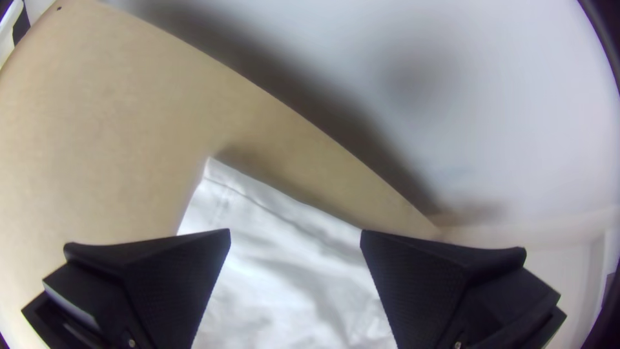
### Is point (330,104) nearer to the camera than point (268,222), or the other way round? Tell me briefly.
Going with point (268,222).

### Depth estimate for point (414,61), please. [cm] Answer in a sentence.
The depth is 28.1 cm.

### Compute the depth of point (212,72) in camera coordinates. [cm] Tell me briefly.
17.8 cm or so.

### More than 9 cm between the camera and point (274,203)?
yes

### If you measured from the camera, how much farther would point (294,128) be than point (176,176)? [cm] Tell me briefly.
Roughly 7.3 cm farther from the camera.

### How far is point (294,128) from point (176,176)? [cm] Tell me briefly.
roughly 12.6 cm

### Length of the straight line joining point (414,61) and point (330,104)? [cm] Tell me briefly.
Best guess: 20.2 cm.

